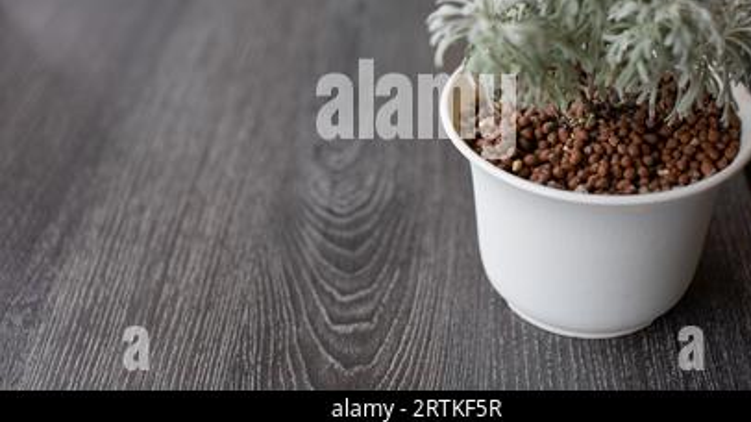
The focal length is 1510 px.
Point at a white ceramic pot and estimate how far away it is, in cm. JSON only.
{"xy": [592, 239], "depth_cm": 61.7}
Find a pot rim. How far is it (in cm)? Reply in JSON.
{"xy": [618, 200], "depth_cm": 59.7}
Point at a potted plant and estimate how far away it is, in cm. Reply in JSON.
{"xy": [602, 89], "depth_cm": 62.9}
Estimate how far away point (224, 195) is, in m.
0.749
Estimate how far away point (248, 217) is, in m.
0.733
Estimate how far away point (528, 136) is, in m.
0.637
